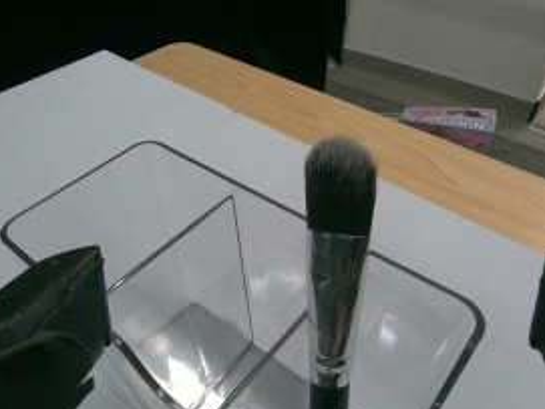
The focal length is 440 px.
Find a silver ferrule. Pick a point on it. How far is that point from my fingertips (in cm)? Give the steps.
Where the fingertips would meet: pixel (310, 274), depth ≈ 11.2 cm
Silver ferrule: pixel (334, 250), depth ≈ 11.6 cm
Forward = object depth - fingertip depth = 11.6 - 11.2 = 0.4 cm
Right of the fingertips ≈ 0.7 cm
Down from the fingertips ≈ -0.6 cm
Total distance = √(forward² + right² + down²) = √(0.4² + 0.7² + (-0.6)²) = 1.0 cm
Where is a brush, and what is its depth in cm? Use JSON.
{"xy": [340, 170], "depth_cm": 11.0}
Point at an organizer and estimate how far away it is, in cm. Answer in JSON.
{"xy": [204, 367], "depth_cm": 20.1}
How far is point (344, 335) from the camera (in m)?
0.12
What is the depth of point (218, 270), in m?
0.16
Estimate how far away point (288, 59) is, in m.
1.34
